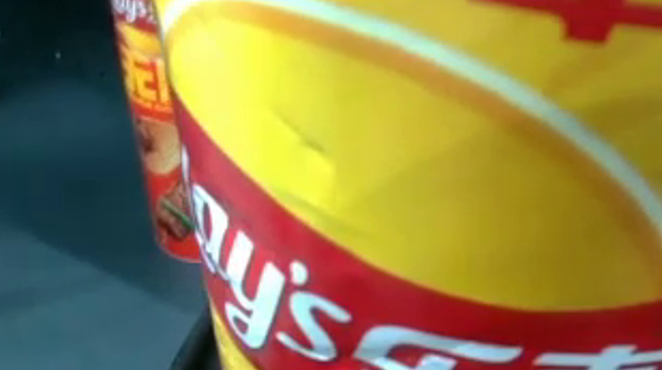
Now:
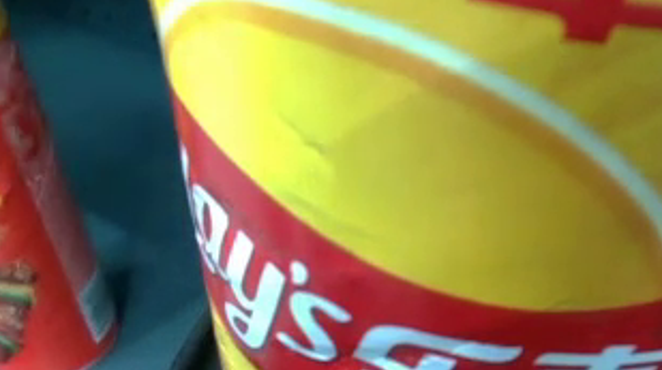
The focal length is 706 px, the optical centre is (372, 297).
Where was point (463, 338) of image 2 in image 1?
on the gripper
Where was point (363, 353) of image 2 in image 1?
on the gripper
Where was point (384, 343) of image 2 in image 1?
on the gripper
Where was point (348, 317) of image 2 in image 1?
on the gripper
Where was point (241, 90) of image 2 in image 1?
on the gripper
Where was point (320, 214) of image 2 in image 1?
on the gripper
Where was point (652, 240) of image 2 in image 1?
on the gripper
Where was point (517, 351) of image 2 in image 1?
on the gripper
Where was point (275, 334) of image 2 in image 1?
on the gripper
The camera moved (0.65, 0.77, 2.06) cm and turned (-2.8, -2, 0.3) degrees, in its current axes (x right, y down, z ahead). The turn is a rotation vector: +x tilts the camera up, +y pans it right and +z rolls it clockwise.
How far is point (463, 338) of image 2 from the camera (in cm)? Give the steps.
In image 1: it moves with the camera, so can't triangulate
Depth ≈ 5.6 cm
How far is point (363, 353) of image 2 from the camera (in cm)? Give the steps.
In image 1: it moves with the camera, so can't triangulate
Depth ≈ 6.0 cm
